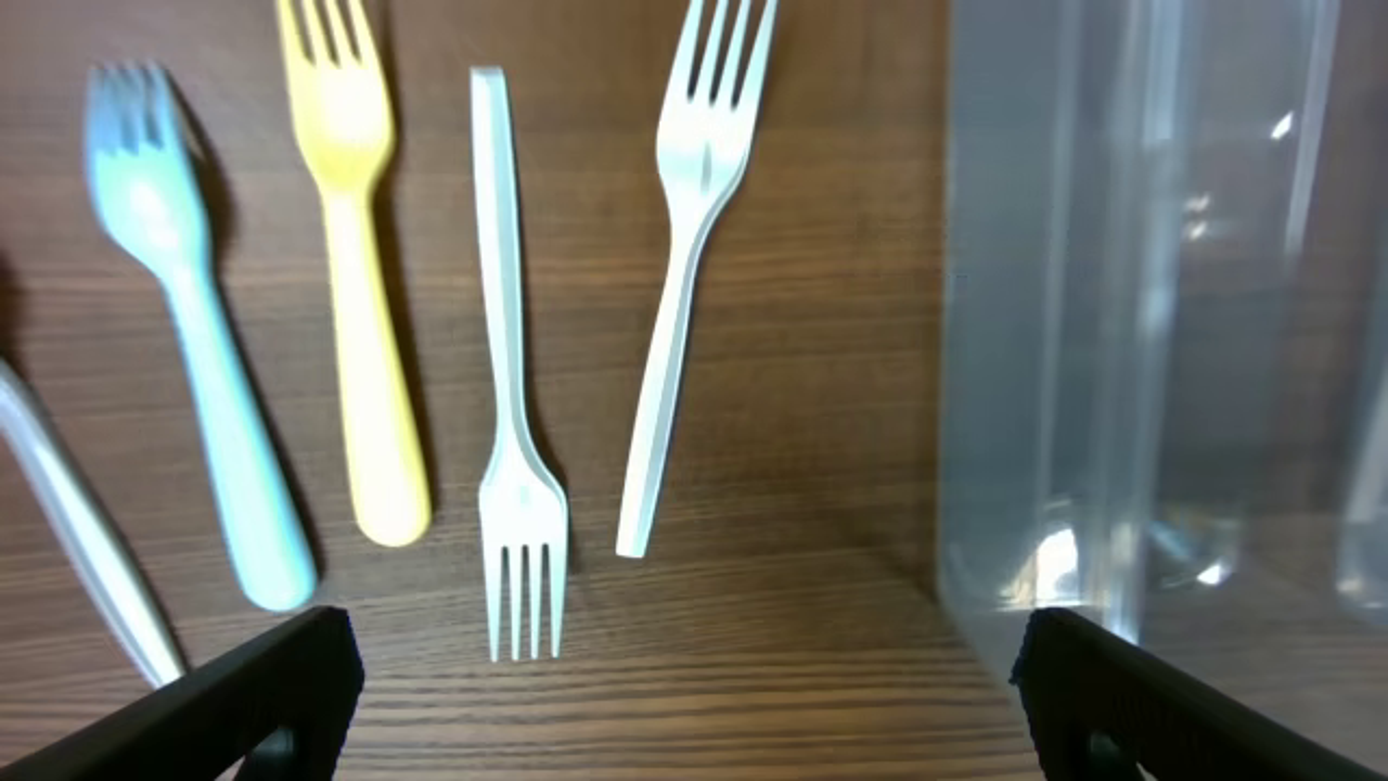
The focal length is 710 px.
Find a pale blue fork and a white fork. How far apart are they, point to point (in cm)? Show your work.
Pale blue fork: pixel (142, 183), depth ≈ 18.5 cm
White fork: pixel (705, 120), depth ≈ 19.9 cm
Difference across the image ≈ 15.1 cm
Depth difference = 19.9 - 18.5 = 1.4 cm
Straight-line distance = √(difference across the image² + depth difference²) = √(15.1² + 1.4²) = 15.2 cm
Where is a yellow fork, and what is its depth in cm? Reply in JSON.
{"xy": [339, 100], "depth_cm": 19.0}
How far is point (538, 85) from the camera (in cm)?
19.7
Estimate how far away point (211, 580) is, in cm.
21.9
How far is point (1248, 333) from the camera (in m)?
0.23
